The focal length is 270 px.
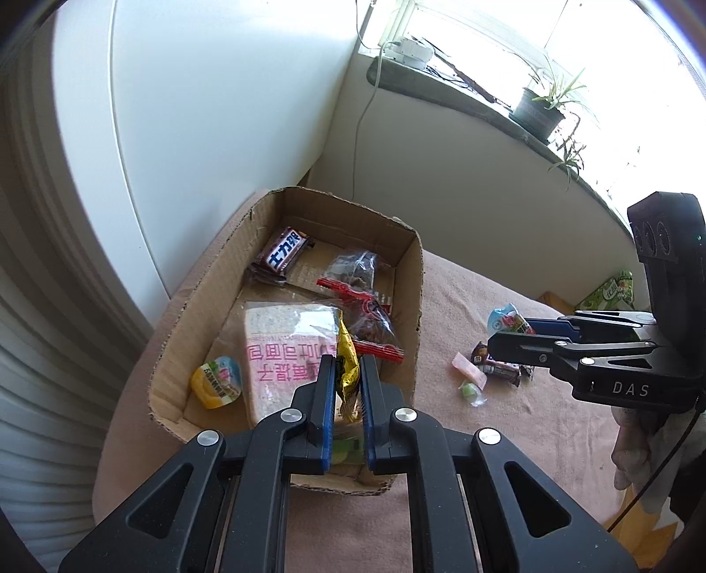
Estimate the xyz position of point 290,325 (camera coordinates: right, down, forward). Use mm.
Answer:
(-45, 26, 212)

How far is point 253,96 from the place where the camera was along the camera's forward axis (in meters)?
0.231

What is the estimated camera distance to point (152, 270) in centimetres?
18.4

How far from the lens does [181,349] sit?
0.167 metres

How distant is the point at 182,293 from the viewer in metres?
0.237

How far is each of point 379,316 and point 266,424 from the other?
0.167 meters

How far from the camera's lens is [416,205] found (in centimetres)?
74.5

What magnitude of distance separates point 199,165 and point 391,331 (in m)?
0.232

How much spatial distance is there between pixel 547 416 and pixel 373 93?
738 mm

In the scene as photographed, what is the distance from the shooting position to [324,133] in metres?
0.610

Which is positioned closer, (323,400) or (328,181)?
(323,400)

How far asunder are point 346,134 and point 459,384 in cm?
64.4

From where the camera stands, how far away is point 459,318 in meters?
0.317

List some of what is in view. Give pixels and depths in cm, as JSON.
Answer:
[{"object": "yellow packet", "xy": [347, 366], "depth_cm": 11.5}, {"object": "chocolate bar", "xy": [283, 256], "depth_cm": 26.4}]

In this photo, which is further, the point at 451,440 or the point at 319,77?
the point at 319,77

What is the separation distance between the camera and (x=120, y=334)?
29.7 cm

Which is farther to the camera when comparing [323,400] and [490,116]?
[490,116]

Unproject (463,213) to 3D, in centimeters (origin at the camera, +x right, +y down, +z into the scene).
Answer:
(34.5, -23.5, 72.9)
